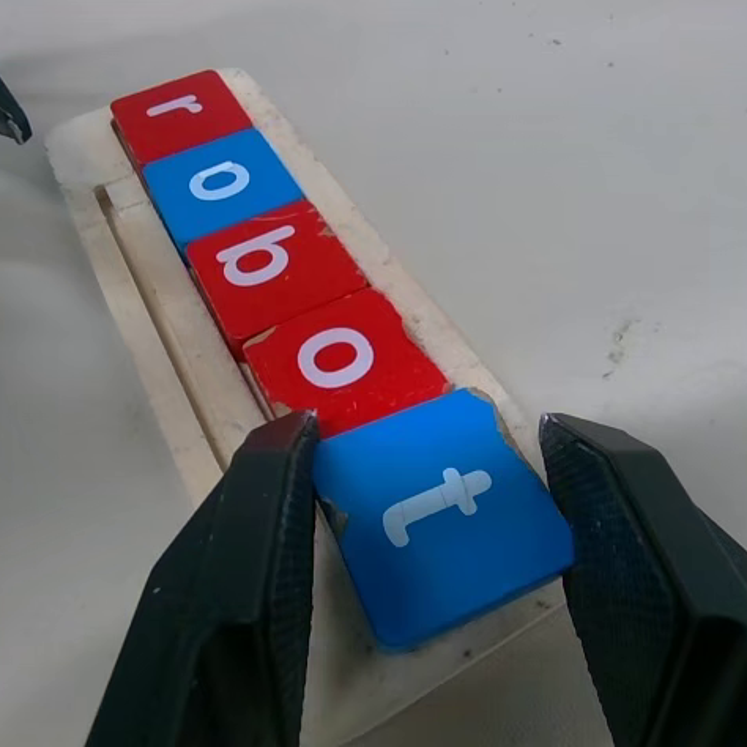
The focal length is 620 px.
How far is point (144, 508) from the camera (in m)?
0.113
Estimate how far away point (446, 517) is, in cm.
9.4
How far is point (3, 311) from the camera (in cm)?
14.2
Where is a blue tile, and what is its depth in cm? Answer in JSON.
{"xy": [207, 188], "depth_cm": 14.7}
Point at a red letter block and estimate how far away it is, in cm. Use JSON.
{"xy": [279, 265], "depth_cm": 13.1}
